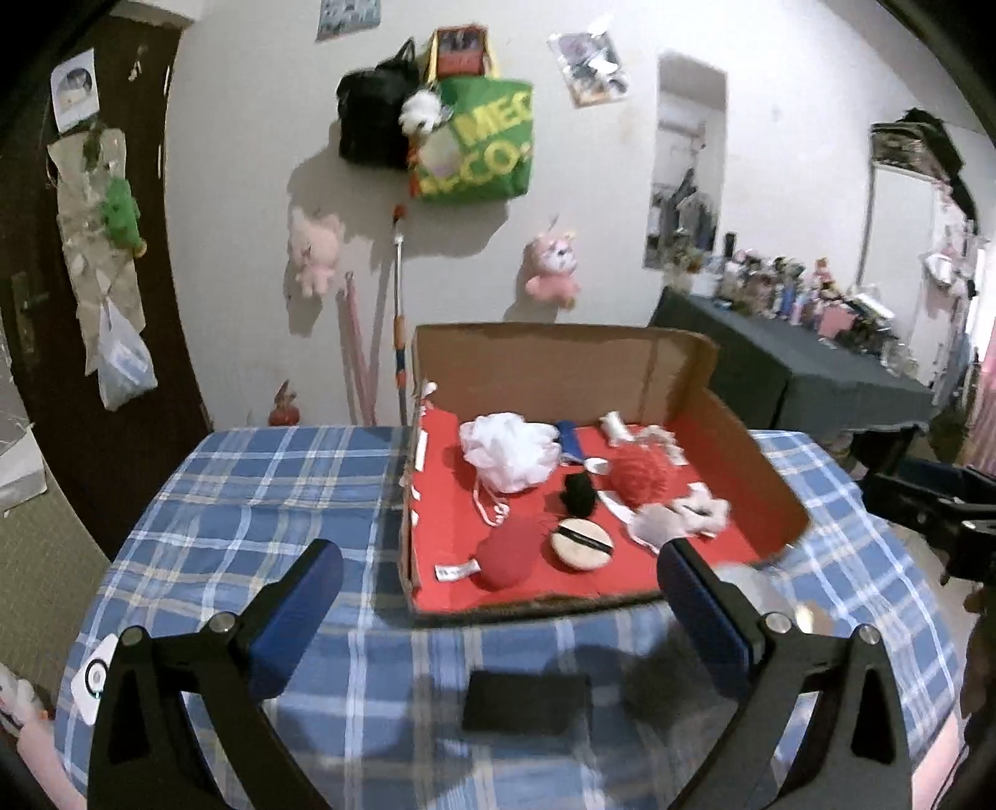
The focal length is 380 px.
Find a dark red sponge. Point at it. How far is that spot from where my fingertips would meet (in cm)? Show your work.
Where the fingertips would meet: pixel (498, 532), depth ≈ 13.1 cm
Dark red sponge: pixel (506, 555), depth ≈ 28.9 cm
Ahead = object depth - fingertip depth = 28.9 - 13.1 = 15.8 cm
Right of the fingertips ≈ 0.6 cm
Down from the fingertips ≈ 6.2 cm
Total distance = √(ahead² + right² + down²) = √(15.8² + 0.6² + 6.2²) = 17.0 cm
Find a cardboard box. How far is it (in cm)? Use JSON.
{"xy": [544, 372], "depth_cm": 43.9}
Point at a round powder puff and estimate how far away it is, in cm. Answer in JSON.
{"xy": [568, 535], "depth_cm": 31.5}
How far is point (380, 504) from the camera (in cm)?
36.1
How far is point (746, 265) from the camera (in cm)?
94.9
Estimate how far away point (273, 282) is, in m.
1.077
